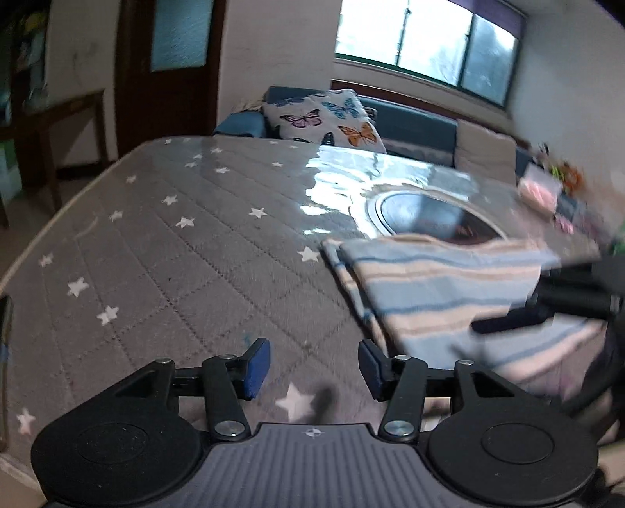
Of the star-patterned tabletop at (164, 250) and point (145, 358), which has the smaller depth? Closer: point (145, 358)
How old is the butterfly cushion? Can't tell from the photo
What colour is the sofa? Blue
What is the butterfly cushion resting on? The butterfly cushion is on the sofa behind the table.
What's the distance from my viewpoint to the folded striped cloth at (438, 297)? That's 247 millimetres.
